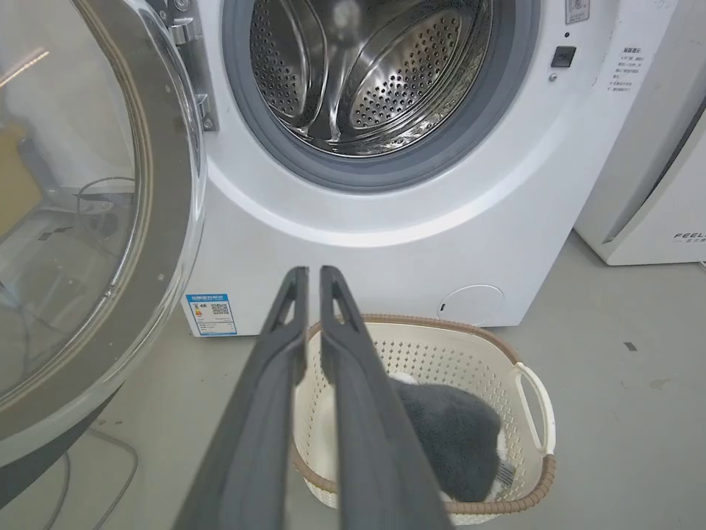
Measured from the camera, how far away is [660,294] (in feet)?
2.702

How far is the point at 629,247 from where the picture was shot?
0.838 m

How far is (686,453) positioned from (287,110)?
924mm

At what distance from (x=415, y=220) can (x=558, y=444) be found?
0.404 metres

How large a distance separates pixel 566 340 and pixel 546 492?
421 mm

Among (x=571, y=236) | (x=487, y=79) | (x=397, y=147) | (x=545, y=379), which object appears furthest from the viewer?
(x=571, y=236)

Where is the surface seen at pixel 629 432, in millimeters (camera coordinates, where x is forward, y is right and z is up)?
(586, 432, -262)

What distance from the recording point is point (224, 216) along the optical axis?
0.475 meters

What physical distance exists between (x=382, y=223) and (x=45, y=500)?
2.039 feet

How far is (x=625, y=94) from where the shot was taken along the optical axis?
422 mm

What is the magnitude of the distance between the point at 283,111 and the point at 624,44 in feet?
1.935

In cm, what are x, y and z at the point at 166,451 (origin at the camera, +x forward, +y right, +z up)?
(52.2, -28.4, -28.4)

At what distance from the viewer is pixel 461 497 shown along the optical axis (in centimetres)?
42.3

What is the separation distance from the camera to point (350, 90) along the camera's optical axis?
0.753 m

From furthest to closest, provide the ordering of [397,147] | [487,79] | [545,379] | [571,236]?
[571,236], [545,379], [397,147], [487,79]

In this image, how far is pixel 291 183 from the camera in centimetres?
47.5

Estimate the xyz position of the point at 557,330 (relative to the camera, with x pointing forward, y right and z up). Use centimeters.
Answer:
(74.0, 40.0, -12.8)

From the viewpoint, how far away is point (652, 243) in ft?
2.724

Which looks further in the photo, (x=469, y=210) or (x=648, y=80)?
(x=648, y=80)

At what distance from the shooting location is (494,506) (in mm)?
370

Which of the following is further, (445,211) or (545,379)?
(545,379)

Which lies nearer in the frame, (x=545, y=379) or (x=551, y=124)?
(x=551, y=124)

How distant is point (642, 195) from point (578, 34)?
53.6 centimetres
